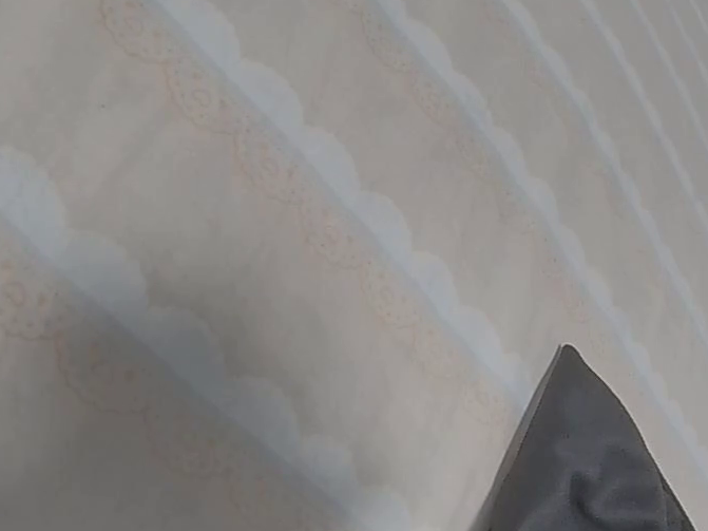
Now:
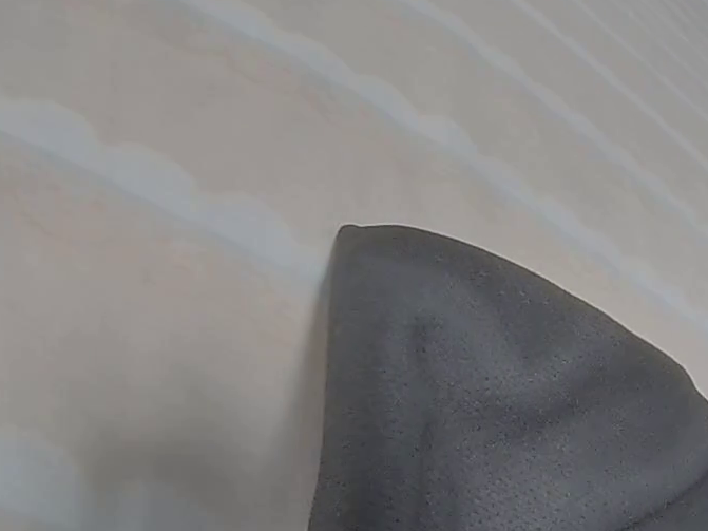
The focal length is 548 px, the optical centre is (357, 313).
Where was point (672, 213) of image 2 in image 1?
[686, 317]
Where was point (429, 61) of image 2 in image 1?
[550, 129]
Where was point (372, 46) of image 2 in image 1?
[513, 103]
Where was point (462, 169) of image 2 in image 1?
[541, 229]
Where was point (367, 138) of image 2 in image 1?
[484, 182]
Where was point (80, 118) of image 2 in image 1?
[294, 96]
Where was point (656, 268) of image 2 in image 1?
[653, 358]
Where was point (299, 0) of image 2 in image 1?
[473, 43]
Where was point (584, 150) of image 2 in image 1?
[637, 242]
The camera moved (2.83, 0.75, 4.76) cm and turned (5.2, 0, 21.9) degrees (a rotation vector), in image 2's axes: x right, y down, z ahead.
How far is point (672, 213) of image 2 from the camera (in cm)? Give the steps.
Same point in image 1: (686, 317)
Lens distortion: too large to triangulate
Depth by eye ≈ 27.9 cm
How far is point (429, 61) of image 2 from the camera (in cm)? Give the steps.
Same point in image 1: (550, 129)
Lens distortion: too large to triangulate
Depth by eye ≈ 21.1 cm
